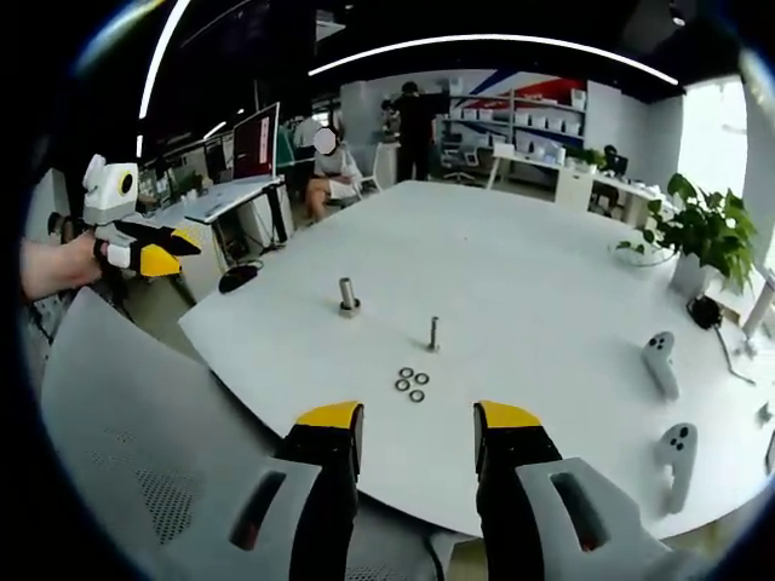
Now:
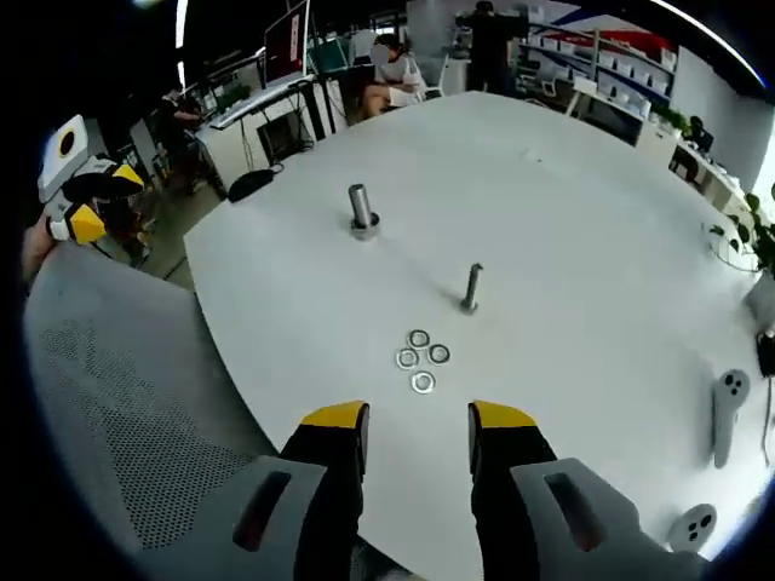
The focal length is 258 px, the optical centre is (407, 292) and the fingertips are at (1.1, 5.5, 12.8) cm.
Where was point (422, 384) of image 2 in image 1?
[417, 397]
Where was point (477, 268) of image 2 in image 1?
[435, 319]
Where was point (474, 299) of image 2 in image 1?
[436, 342]
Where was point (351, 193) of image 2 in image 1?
[341, 284]
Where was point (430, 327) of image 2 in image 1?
[412, 364]
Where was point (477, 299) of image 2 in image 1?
[439, 343]
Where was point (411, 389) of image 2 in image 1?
[409, 402]
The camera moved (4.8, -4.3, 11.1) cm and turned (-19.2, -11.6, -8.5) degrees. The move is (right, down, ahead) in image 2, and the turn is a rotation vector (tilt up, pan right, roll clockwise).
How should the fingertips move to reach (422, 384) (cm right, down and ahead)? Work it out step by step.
Same point in image 1: (417, 397)
Lens distortion: too large to triangulate
Estimated depth ≈ 19.3 cm
Right of the camera ≈ 1.2 cm
Down from the camera ≈ 7.2 cm
Offset = (right, down, depth) − fingertips = (1.2, 7.2, 19.3) − (1.1, 5.5, 12.8) = (0.1, 1.7, 6.5) cm
Between the fingers? no
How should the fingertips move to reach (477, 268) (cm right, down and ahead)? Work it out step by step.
Same point in image 1: (435, 319)
Lens distortion: small
With the camera's turn undone = (435, 319) rotated by (19.2, 11.6, 8.5) degrees = (493, 239)
Disparity in y = 239 − 268 = -29 px
Pixels from centre = 239 − 292 = -53 px
Depth = (focal length × move down − pixels from centre × move ahead) / disparity = (258 × (-4.3) − (-53) × 11.1) / (-29) = (-1109.4 − (-588.3)) / (-29) = -521.1 / (-29) = 18.0 cm
Right of the camera ≈ 5.1 cm
Down from the camera ≈ -1.8 cm
Offset = (right, down, depth) − fingertips = (5.1, -1.8, 18.0) − (1.1, 5.5, 12.8) = (4.0, -7.3, 5.2) cm
Between the fingers? no
